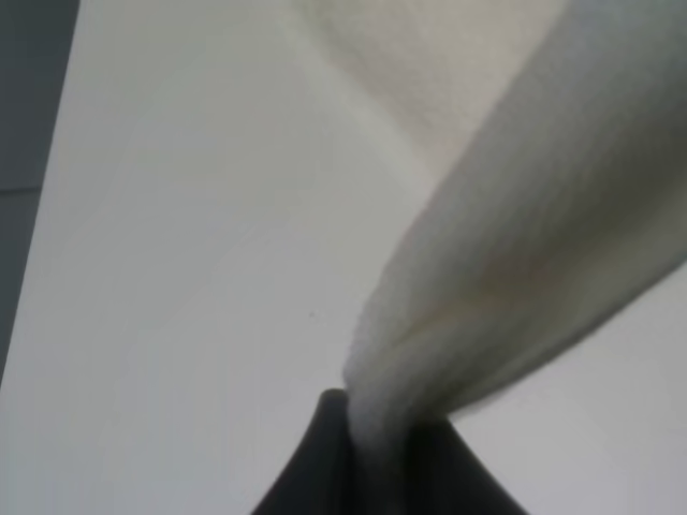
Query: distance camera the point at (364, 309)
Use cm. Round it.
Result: 30 cm
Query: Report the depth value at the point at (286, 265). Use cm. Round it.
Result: 32 cm
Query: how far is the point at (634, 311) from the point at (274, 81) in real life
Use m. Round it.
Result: 0.18 m
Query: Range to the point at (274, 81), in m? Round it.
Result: 0.29 m
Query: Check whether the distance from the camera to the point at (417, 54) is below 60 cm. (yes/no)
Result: Yes
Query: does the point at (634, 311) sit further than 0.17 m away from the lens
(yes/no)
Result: Yes
